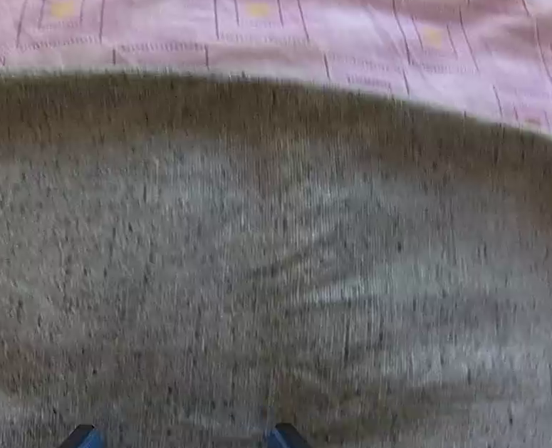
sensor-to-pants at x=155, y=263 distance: 16.4 centimeters
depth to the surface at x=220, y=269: 16.6 centimeters
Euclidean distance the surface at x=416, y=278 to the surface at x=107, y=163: 11.2 centimeters
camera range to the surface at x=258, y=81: 19.0 centimeters
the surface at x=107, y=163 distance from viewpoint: 17.4 centimeters
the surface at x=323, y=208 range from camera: 18.0 centimeters
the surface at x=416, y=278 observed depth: 17.9 centimeters
